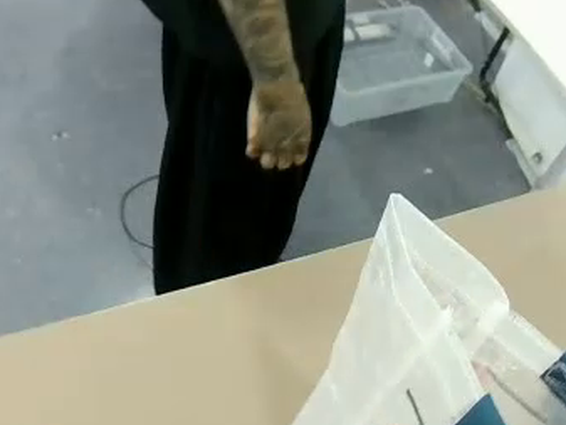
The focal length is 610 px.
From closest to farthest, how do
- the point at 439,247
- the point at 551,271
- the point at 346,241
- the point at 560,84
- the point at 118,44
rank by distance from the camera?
the point at 439,247
the point at 551,271
the point at 560,84
the point at 346,241
the point at 118,44

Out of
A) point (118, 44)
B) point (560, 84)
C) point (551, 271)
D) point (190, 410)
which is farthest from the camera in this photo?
point (118, 44)

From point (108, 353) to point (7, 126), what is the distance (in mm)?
1511

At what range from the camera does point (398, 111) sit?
1.98 m

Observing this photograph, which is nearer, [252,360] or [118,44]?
[252,360]

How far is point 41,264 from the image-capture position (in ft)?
5.09

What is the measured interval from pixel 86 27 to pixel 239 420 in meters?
1.95

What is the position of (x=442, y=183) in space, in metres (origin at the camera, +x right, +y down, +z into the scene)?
(0.489, -0.092, 1.827)

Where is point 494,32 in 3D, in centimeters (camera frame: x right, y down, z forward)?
(89.2, -75.8, 239.0)

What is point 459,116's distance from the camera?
202.6 centimetres

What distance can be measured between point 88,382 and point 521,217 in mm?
523

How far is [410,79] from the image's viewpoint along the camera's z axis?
6.215ft

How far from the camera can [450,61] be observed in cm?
203.2

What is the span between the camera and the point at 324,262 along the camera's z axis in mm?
639

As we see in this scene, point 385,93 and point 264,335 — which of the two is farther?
point 385,93

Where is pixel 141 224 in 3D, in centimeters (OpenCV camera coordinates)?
(-39.2, 3.0, 166.8)

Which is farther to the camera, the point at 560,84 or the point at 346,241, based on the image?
the point at 346,241

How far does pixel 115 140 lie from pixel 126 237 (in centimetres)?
36.3

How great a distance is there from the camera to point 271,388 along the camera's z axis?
1.807 feet

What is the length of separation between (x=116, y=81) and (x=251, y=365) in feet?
5.31

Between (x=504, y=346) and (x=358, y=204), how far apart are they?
1.43 metres

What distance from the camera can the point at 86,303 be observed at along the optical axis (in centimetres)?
150.8

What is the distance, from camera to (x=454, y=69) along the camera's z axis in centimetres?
202.9
